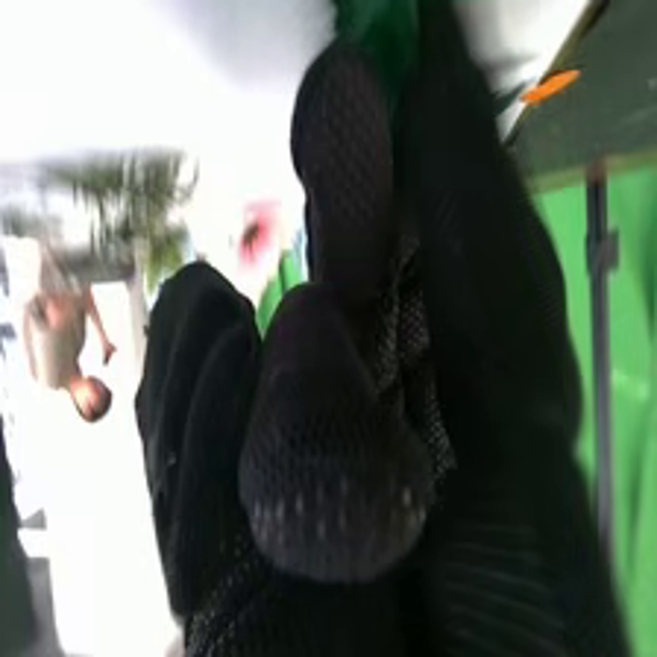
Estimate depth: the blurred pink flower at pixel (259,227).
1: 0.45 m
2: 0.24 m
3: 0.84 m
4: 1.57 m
2
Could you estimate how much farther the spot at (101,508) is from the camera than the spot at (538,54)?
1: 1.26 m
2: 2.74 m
2
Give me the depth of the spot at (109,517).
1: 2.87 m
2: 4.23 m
1
